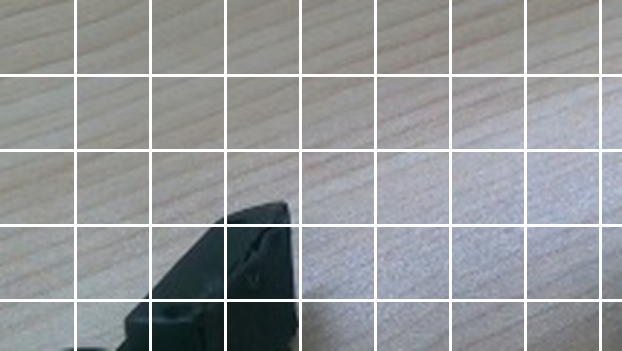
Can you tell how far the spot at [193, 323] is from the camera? 6.6 cm
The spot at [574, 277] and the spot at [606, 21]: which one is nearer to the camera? the spot at [574, 277]
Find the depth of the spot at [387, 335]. 10.4 cm
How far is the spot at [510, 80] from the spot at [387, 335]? 6.1 cm
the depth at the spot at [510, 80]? 12.9 cm
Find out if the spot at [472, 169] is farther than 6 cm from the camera yes
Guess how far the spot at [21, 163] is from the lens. 13.5 cm
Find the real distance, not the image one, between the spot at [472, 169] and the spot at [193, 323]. 7.0 cm
